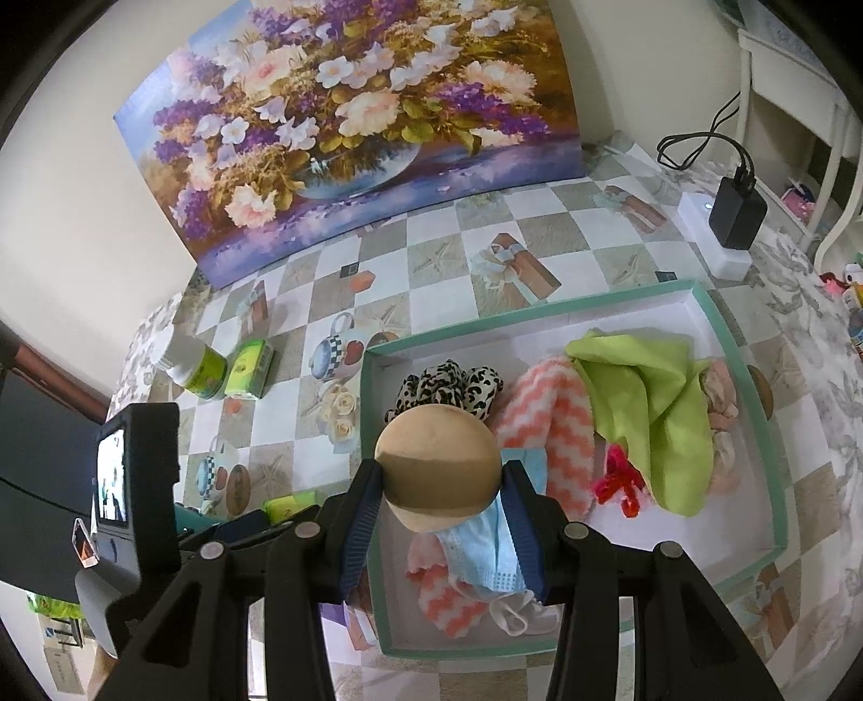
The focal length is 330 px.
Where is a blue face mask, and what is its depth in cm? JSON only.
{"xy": [480, 561], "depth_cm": 16.7}
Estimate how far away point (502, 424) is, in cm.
21.3
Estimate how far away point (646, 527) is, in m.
0.175
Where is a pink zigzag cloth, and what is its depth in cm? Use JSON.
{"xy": [540, 416], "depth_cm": 20.1}
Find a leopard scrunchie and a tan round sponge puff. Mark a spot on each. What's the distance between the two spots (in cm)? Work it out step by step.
Leopard scrunchie: pixel (448, 386), depth ~ 21.6 cm
Tan round sponge puff: pixel (438, 467), depth ~ 11.4 cm
Offset across the image ~ 2.7 cm
Depth offset = 21.6 - 11.4 = 10.2 cm
Distance = sqrt(offset across the image**2 + depth offset**2) = sqrt(2.7**2 + 10.2**2) = 10.6 cm
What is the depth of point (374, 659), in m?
0.180
